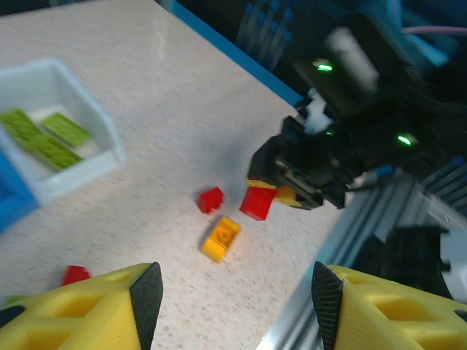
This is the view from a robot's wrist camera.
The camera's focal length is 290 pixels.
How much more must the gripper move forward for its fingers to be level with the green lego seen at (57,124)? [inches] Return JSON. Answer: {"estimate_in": 13.3}
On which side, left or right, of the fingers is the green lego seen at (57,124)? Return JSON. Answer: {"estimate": "left"}
